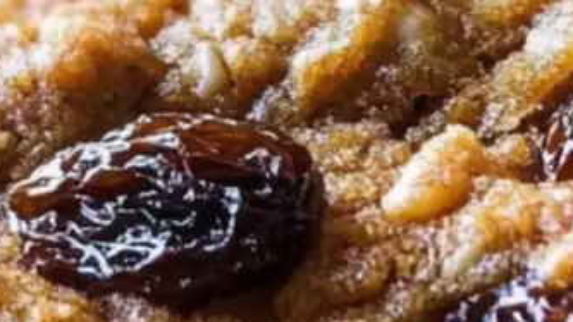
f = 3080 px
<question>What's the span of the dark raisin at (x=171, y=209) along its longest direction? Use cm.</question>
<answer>1.6 cm.</answer>
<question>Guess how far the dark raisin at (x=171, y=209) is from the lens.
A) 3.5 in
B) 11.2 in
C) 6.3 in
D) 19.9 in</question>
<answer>C</answer>
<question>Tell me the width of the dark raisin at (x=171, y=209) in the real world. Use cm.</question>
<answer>1.0 cm.</answer>
